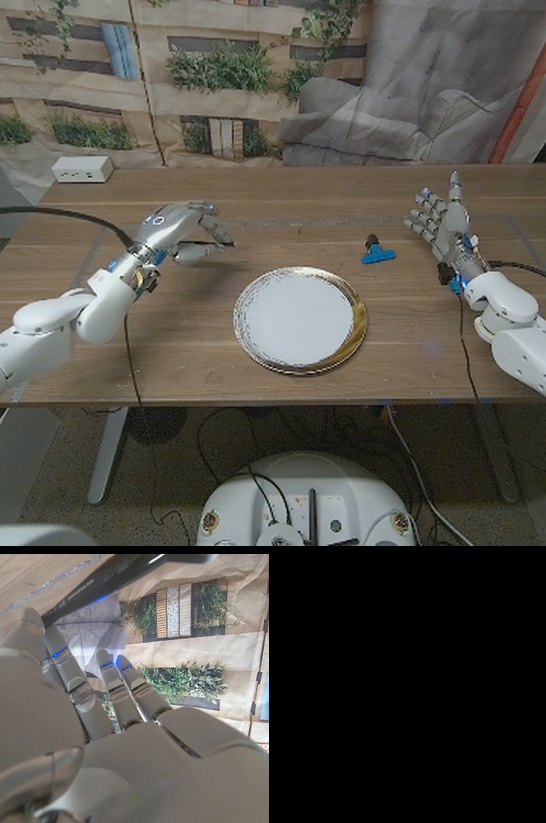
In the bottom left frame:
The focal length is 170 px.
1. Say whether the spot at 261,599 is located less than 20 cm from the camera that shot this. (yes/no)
No.
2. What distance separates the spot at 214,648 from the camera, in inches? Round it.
About 19 in.
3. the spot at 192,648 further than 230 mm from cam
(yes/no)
Yes.
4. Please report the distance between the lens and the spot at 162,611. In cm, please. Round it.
About 49 cm.
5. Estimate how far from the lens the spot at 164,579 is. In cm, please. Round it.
About 48 cm.
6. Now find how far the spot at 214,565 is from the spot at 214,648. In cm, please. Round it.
About 18 cm.
